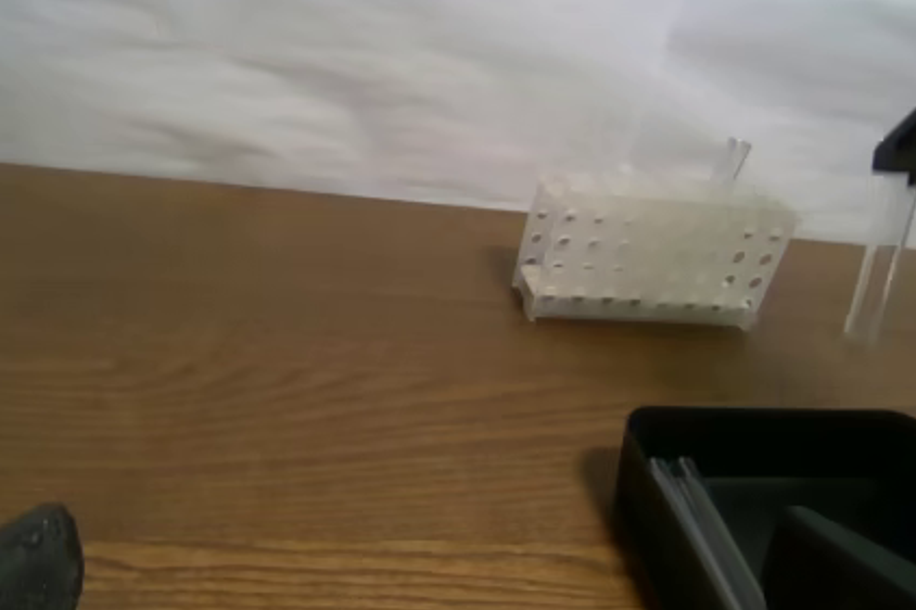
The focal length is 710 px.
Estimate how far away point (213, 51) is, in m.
0.57
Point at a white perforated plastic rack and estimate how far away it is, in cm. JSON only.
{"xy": [645, 248], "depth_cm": 48.5}
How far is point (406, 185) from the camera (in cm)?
65.0
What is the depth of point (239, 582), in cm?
28.7
